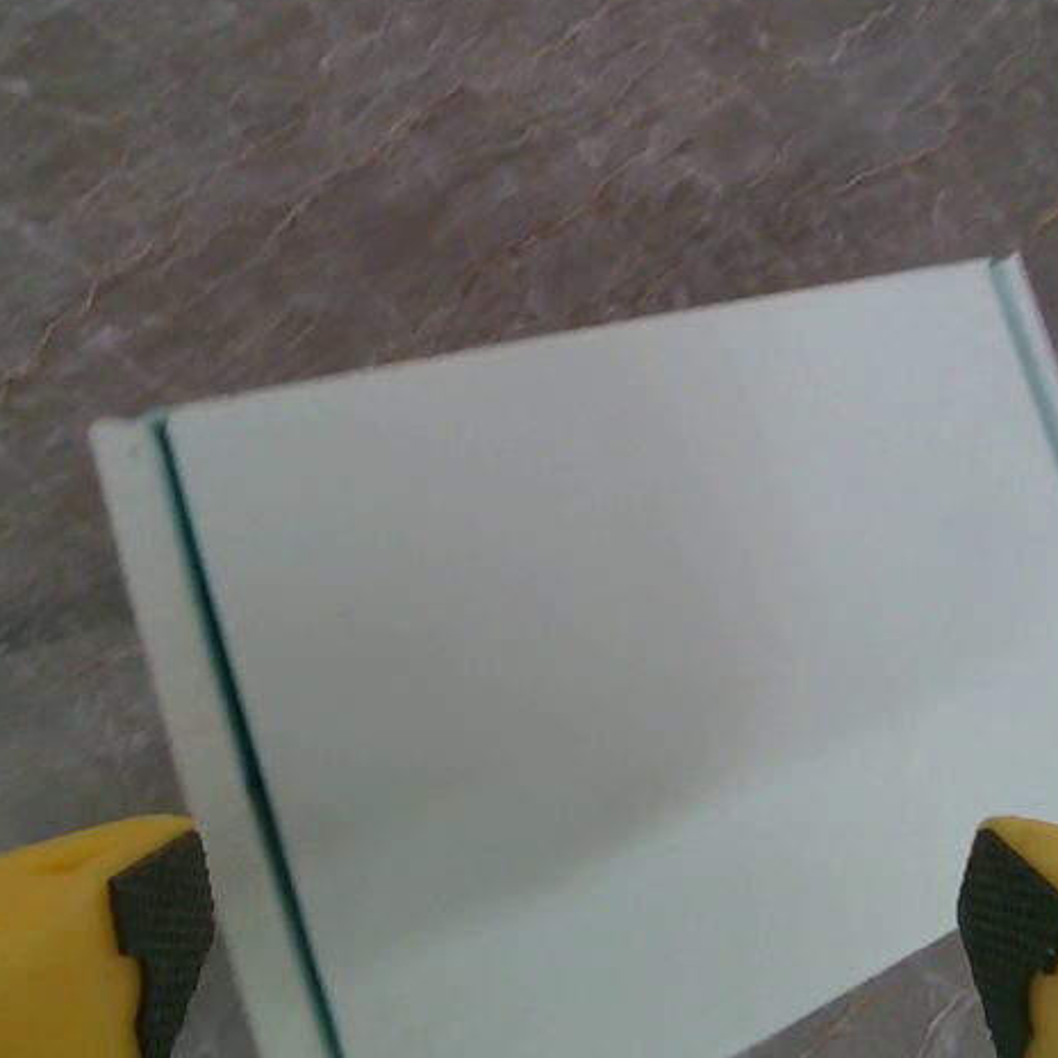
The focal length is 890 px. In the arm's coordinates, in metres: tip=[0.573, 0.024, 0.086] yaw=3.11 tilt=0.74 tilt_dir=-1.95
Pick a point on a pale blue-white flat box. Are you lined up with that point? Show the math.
Pale blue-white flat box: pixel (642, 670)
Spot straight below the gripper: (534, 834)
Error right in the picture: about 0.015 m
Error up in the picture: about 0.021 m
Picture right, in the arm's axes = (cos(yaw), sin(yaw)) = (cos(3.11), sin(3.11)) = (-1.000, 0.032)
Picture up, in the arm's axes = (-sin(yaw), cos(yaw)) = (-0.032, -1.000)
Move = error right * picture right + error up * picture up = 0.015 * (-1.000, 0.032) + 0.021 * (-0.032, -1.000) = (-0.016, -0.021) m
Target = tip + move = (0.573, 0.024) + (-0.016, -0.021) = (0.557, 0.003) m
Distance to move = sqrt((-0.016)^2 + (-0.021)^2) = 0.026 m
Lined up (within 0.02 m)? 0.026 >= 0.02, so no
